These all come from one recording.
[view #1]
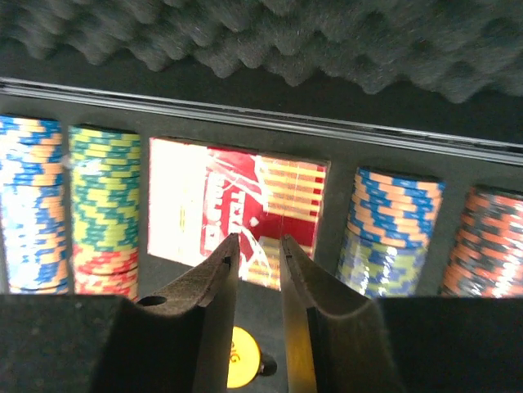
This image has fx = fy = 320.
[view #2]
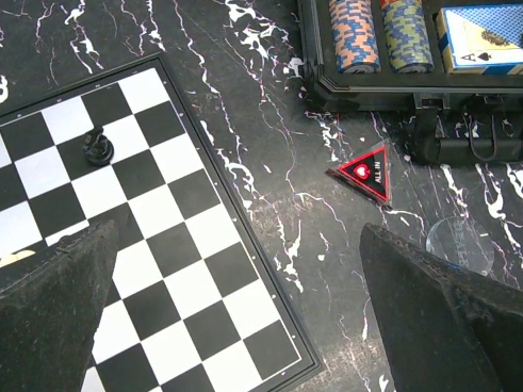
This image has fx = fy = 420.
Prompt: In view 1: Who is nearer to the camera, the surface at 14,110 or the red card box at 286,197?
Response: the red card box at 286,197

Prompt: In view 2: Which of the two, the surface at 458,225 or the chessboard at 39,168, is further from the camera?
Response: the surface at 458,225

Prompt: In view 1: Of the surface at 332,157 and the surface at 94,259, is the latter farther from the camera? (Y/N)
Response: Y

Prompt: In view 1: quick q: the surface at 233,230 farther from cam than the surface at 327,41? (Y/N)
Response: Y

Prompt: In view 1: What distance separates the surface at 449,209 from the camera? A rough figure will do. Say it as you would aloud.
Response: six inches

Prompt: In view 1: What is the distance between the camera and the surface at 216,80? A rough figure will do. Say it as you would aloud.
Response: six inches

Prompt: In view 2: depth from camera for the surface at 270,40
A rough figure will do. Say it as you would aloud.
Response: seventeen inches

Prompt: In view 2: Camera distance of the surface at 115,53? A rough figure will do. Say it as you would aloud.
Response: sixteen inches

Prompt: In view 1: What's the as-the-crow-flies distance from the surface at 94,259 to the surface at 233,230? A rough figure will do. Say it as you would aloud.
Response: three inches

